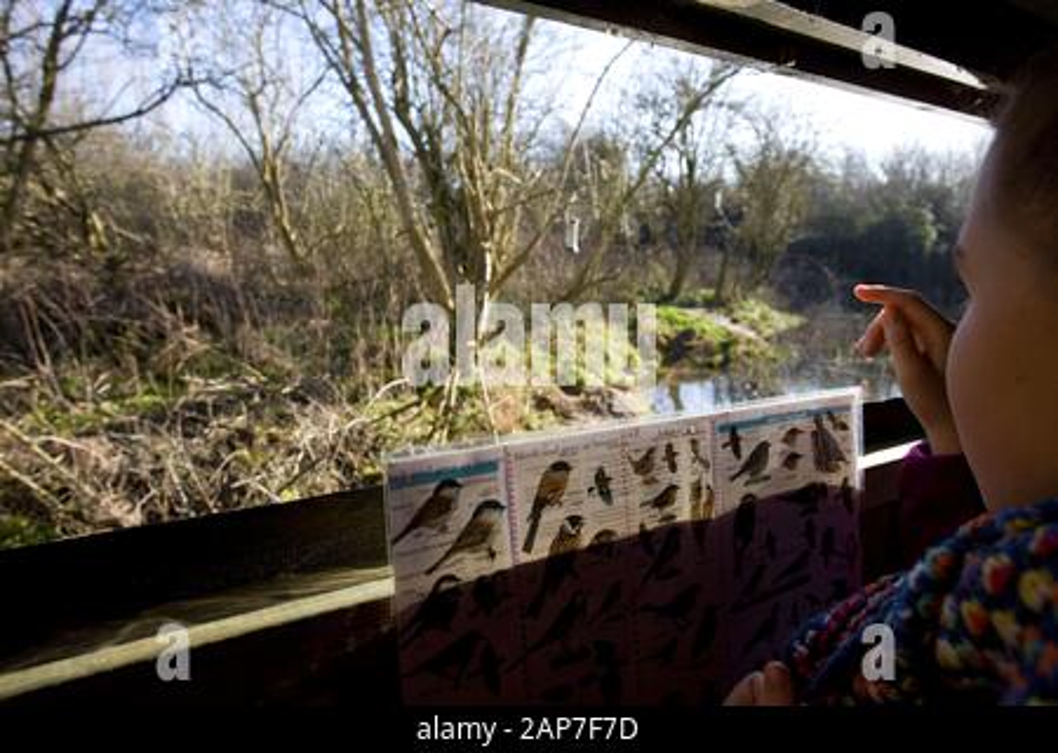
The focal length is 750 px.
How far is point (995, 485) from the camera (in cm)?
44.0
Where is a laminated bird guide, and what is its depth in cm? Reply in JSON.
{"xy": [621, 554], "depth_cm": 60.5}
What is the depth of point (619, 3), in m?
0.649
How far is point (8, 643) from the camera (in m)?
0.503
